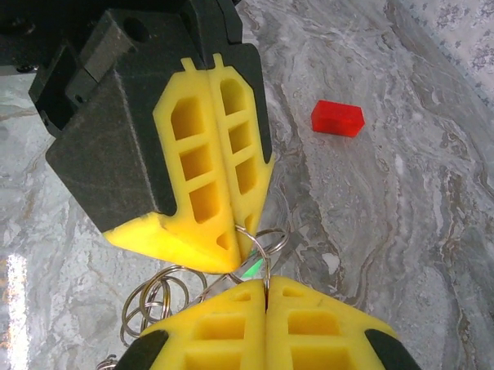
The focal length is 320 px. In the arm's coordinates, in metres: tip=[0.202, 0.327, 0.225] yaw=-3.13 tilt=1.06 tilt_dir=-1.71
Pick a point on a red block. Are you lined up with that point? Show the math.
Red block: at (335, 118)
Going straight down, the gripper lands at: (201, 355)
Error right in the picture ≈ 0.135 m
Error up in the picture ≈ 0.254 m
Picture right, in the arm's axes = (cos(yaw), sin(yaw)) = (cos(-3.13), sin(-3.13)) = (-1.000, -0.012)
Picture up, in the arm's axes = (-sin(yaw), cos(yaw)) = (0.012, -1.000)
Move = error right × picture right + error up × picture up = 0.135 × (-1.000, -0.012) + 0.254 × (0.012, -1.000) = (-0.132, -0.256) m
New position = tip + move = (0.202, 0.327) + (-0.132, -0.256) = (0.070, 0.071) m
Length of the move = √((-0.132)² + (-0.256)²) = 0.288 m
Lined up (within 0.02 m)? 0.288 ≥ 0.02, so no
